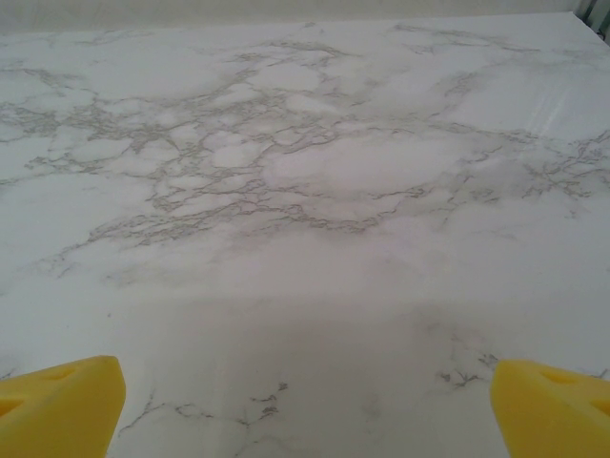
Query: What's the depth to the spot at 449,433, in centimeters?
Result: Relative to the camera, the spot at 449,433 sits at a depth of 14.0 cm.
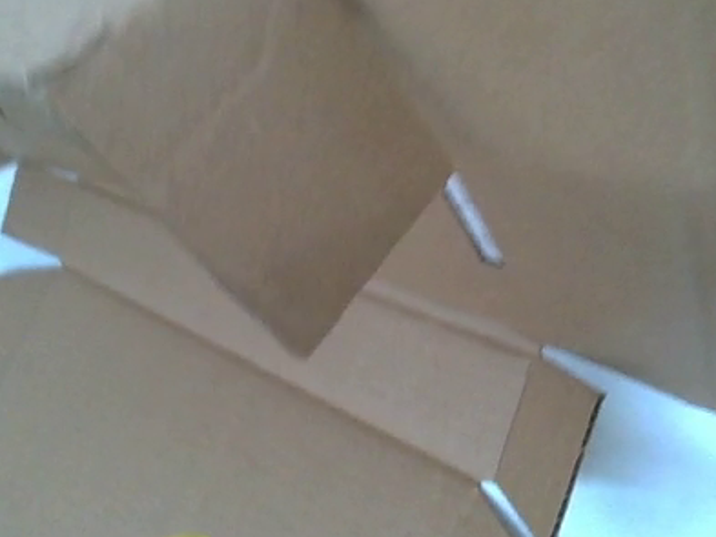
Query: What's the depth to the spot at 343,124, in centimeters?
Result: Relative to the camera, the spot at 343,124 sits at a depth of 11.9 cm.
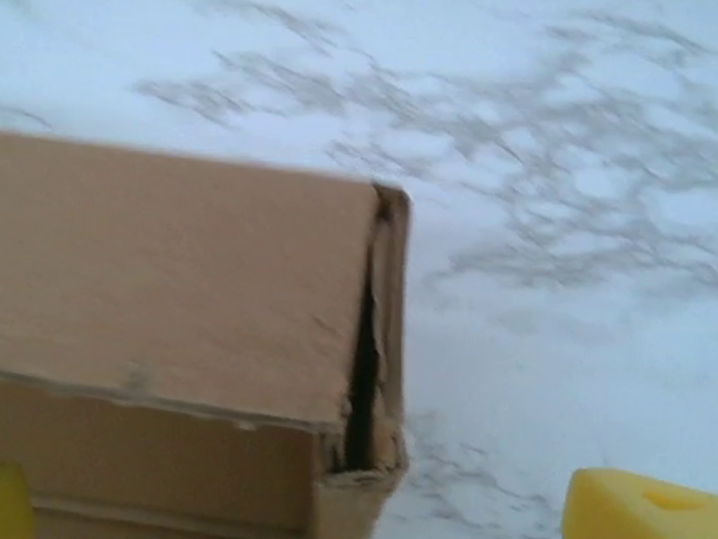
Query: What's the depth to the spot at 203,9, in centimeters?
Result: Relative to the camera, the spot at 203,9 sits at a depth of 40.5 cm.
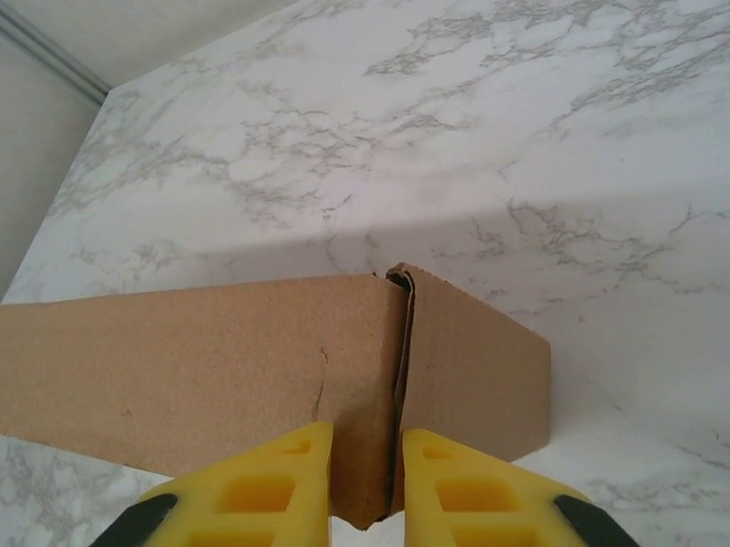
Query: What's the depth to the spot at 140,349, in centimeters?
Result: Relative to the camera, the spot at 140,349 sits at a depth of 13.4 cm.
